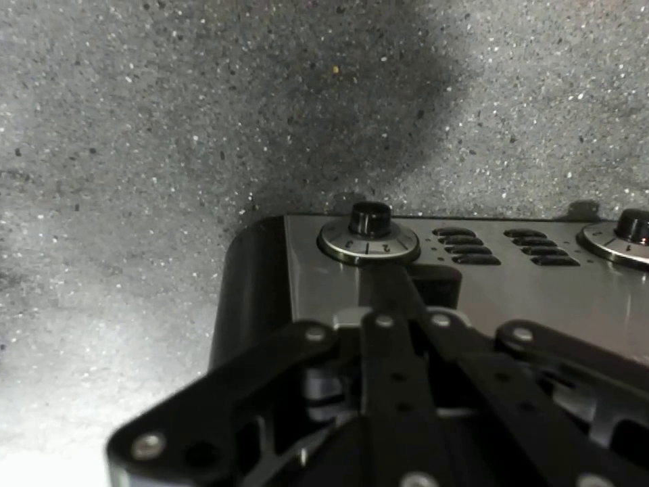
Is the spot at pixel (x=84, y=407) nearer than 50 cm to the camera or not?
Yes
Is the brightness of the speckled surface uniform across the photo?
No, it is brightest at the lower left, and a dark shadow falls on it above the appliance.
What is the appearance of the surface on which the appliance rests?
A grey, speckled surface
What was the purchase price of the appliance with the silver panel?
The purchase price cannot be determined from the photo.
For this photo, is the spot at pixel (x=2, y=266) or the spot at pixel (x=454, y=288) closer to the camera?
The spot at pixel (x=454, y=288)
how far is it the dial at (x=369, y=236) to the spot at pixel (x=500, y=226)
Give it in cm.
9.2 cm
